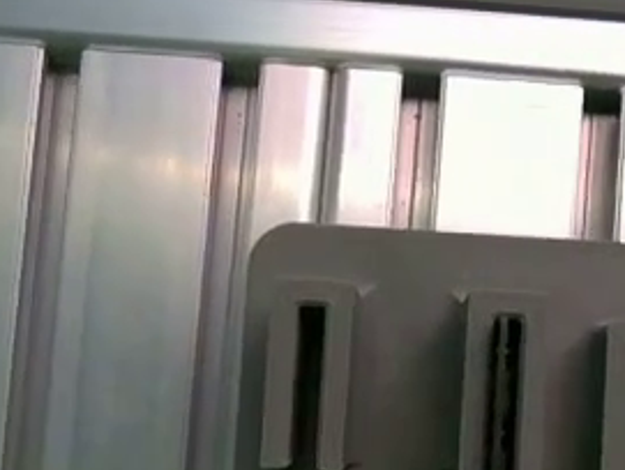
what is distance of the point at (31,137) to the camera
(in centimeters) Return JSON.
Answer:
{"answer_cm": 20.9}
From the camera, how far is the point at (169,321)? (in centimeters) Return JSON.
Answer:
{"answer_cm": 19.9}
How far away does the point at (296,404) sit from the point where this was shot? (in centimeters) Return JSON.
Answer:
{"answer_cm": 16.7}
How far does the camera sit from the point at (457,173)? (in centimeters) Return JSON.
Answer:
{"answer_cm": 19.9}
